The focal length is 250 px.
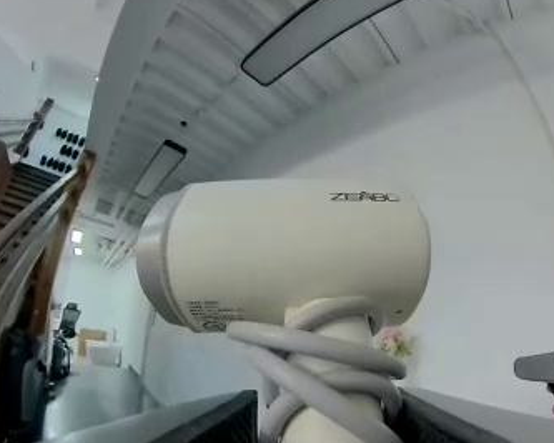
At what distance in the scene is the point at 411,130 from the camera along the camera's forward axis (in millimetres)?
1084

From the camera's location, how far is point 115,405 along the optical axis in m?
1.969

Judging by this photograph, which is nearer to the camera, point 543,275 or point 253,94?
point 543,275

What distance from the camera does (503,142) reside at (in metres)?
0.733

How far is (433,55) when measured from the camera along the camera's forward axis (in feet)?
3.757

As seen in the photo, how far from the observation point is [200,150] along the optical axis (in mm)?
2500

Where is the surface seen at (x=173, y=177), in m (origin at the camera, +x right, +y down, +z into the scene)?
(-1.244, -0.549, 3.026)

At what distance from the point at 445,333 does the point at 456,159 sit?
690mm

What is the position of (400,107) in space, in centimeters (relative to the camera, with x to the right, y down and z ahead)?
(61.7, -61.8, 119.0)

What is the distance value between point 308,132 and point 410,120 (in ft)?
2.488

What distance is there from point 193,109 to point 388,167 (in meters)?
1.637

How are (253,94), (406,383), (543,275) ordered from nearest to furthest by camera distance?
(543,275), (406,383), (253,94)

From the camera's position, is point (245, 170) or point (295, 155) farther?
point (245, 170)

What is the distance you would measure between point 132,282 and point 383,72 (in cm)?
499.5

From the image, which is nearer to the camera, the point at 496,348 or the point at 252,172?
the point at 496,348

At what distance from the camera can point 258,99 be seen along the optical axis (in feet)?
6.074

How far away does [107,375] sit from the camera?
283.8 cm

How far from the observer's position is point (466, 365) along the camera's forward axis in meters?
0.563

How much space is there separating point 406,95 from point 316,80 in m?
0.651

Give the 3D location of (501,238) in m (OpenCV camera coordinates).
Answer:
(0.735, 0.029, 0.637)

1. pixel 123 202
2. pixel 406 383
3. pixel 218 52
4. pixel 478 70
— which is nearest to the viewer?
pixel 406 383

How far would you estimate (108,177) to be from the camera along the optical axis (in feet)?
10.315

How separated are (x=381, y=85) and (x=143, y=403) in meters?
3.549
